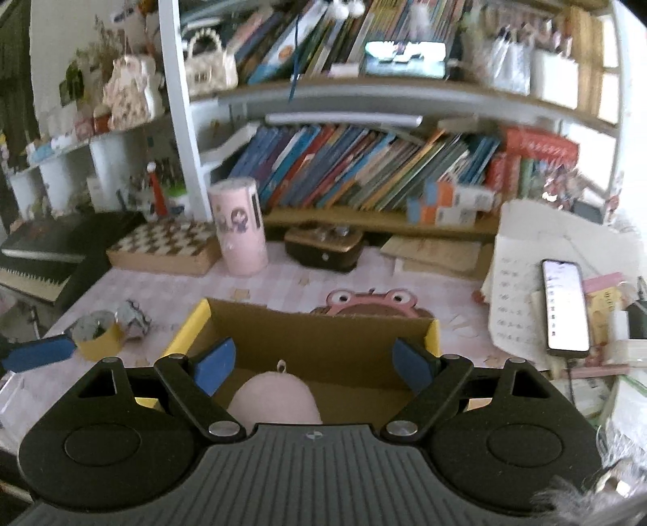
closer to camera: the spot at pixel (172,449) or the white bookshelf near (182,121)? spot at pixel (172,449)
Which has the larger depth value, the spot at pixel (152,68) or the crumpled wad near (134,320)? spot at pixel (152,68)
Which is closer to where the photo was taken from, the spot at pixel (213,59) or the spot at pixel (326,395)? spot at pixel (326,395)
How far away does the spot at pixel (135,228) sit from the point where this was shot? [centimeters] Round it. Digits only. 72
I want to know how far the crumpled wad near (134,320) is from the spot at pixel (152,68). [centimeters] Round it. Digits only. 56
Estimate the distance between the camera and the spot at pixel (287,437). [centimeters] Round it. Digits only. 5
